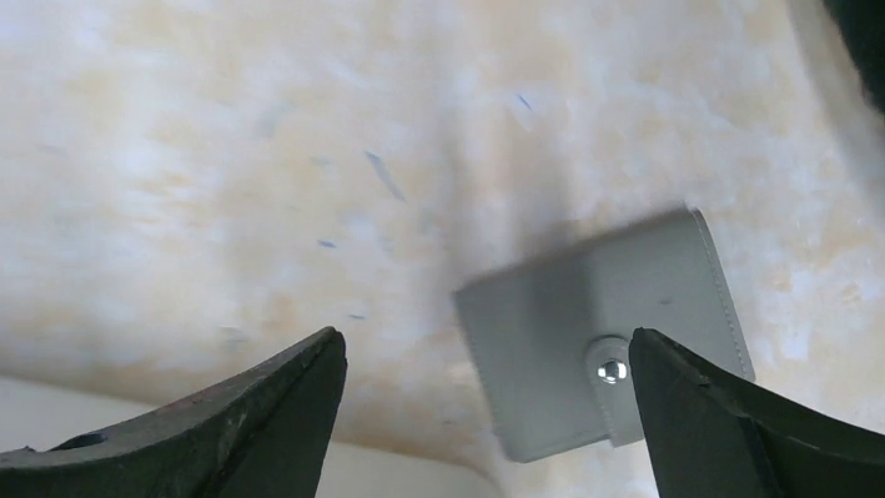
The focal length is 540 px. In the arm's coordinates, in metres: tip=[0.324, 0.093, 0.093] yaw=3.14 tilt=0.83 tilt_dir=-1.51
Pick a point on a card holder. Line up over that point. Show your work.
Card holder: pixel (587, 315)
Going straight down, the gripper lands at: (505, 308)
Offset right in the image ≈ 0.032 m
Offset up in the image ≈ -0.002 m
Image right, in the arm's axes = (cos(yaw), sin(yaw)) = (cos(3.14), sin(3.14)) = (-1.000, 0.002)
Image up, in the arm's axes = (-sin(yaw), cos(yaw)) = (-0.002, -1.000)
Move = offset right × image right + offset up × image up = 0.032 × (-1.000, 0.002) + (-0.002) × (-0.002, -1.000) = (-0.032, 0.002) m
Goal = tip + move = (0.324, 0.093) + (-0.032, 0.002) = (0.292, 0.095) m
Length of the move = √((-0.032)² + 0.002²) = 0.032 m
Already lined up (within 0.02 m)? 0.032 ≥ 0.02, so no
